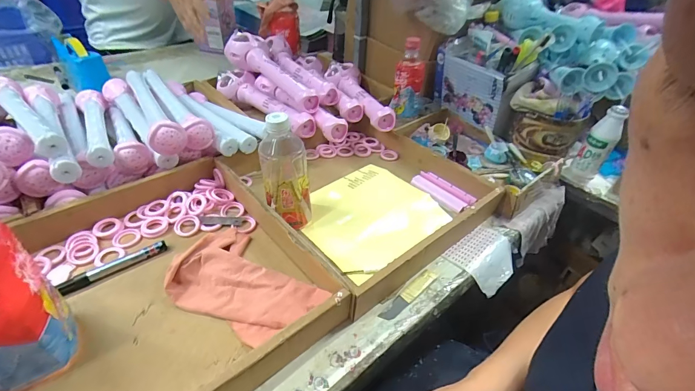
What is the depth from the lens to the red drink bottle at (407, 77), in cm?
76.1
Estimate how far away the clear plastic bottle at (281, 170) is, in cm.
51.6
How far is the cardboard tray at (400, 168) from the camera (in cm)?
62.1
